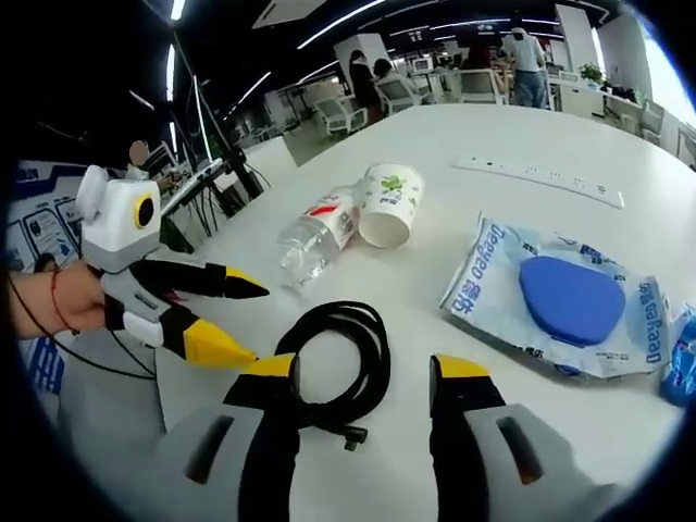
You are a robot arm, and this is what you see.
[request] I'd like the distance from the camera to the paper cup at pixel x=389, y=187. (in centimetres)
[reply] 22.5 centimetres
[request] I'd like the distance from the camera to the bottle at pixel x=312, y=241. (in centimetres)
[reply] 22.8 centimetres
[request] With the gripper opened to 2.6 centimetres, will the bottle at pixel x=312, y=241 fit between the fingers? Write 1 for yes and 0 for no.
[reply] 0
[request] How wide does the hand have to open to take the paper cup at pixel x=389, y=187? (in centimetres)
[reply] 6.0 centimetres
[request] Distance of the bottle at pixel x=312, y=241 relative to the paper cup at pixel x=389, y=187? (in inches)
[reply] 3.8 inches
